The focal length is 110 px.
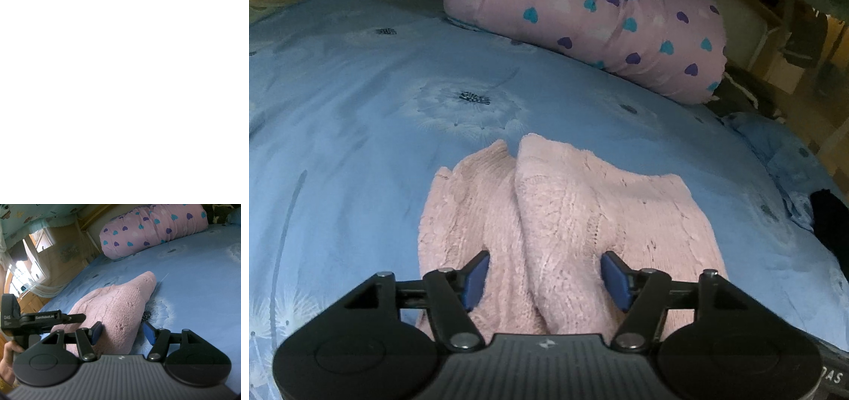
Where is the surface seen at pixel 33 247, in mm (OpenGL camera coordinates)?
(-925, 520, -805)

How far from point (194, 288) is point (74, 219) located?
1.689 m

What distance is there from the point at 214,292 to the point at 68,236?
1.528 meters

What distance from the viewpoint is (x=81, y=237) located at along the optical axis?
1.338 metres

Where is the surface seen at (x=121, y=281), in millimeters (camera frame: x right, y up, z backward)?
(-3, 64, -445)

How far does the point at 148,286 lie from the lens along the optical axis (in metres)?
0.215

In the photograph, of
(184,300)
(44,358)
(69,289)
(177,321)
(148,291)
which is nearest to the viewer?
(44,358)

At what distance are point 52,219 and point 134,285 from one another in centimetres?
143.1

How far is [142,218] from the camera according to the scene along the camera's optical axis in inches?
24.01

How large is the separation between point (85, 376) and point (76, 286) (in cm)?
92.1

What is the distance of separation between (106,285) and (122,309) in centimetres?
36.2

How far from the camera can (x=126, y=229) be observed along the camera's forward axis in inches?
27.03

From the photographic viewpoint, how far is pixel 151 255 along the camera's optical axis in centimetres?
57.3

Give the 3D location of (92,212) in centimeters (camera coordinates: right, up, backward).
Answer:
(-39.8, 112.8, -114.7)

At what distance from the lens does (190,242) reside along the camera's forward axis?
44.2 centimetres

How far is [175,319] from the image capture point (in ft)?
0.528

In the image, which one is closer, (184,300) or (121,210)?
(184,300)

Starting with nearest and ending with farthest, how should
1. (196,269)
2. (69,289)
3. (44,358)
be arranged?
(44,358), (196,269), (69,289)

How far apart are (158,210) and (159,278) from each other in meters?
0.562

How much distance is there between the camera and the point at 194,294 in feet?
0.584

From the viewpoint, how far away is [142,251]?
2.411 feet

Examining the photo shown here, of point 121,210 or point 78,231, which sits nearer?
point 121,210

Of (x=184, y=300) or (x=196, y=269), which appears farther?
(x=196, y=269)
